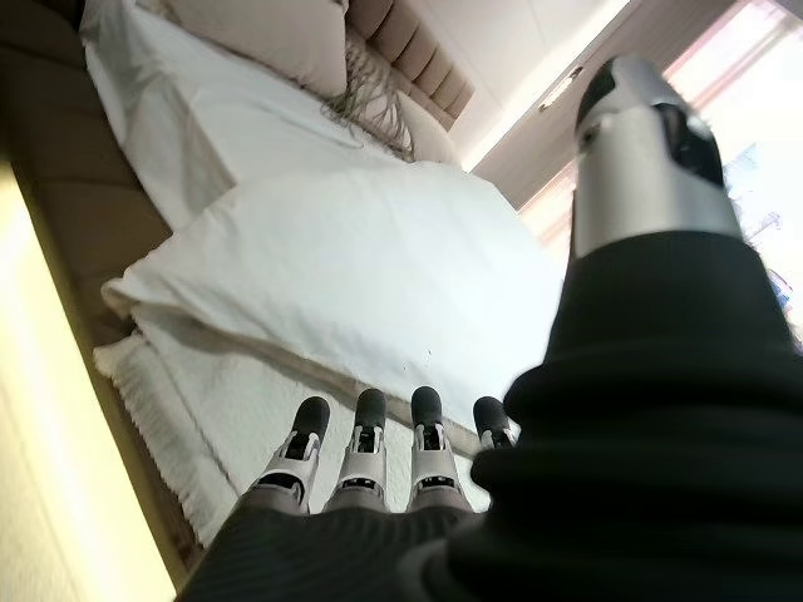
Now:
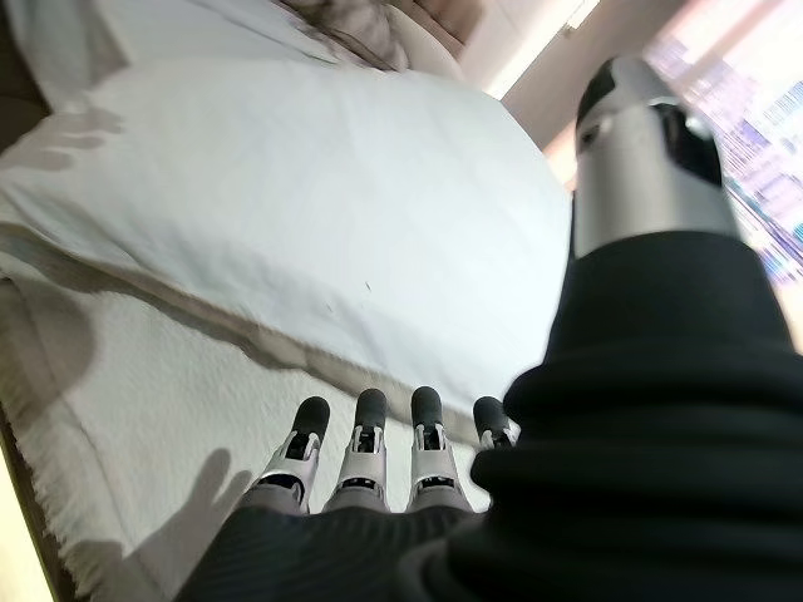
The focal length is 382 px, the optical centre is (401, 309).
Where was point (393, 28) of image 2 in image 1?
[399, 110]
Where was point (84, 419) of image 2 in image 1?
[221, 452]
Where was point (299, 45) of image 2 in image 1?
[331, 135]
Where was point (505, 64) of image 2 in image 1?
[487, 131]
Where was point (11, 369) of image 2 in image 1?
[155, 414]
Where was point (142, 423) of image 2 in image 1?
[266, 454]
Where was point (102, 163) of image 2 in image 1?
[236, 260]
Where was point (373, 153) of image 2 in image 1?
[415, 243]
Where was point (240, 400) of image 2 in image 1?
[336, 436]
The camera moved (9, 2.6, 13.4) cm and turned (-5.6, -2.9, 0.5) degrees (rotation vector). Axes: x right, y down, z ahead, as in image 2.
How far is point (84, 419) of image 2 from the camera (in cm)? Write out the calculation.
In image 1: (221, 452)
Lens distortion: small
Without the rotation = (221, 452) rotated by (5.6, 2.9, -0.5) degrees = (250, 410)
Disparity in x = 250 - 84 = 166 px
Pixels from centre = 250 - 401 = -151 px
Depth = (focal length * move right - pixels from centre * move ahead) / disparity = (382 * 9 - (-151) * 13.4) / 166 = (3438 - (-2023.4)) / 166 = 5461.4 / 166 = 32.9 cm
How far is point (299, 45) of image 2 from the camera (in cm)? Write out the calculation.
In image 1: (331, 135)
Lens distortion: small
Without the rotation = (331, 135) rotated by (5.6, 2.9, -0.5) degrees = (346, 90)
Disparity in x = 346 - 299 = 47 px
Pixels from centre = 346 - 401 = -55 px
Depth = (focal length * move right - pixels from centre * move ahead) / disparity = (382 * 9 - (-55) * 13.4) / 47 = (3438 - (-737)) / 47 = 4175 / 47 = 88.8 cm
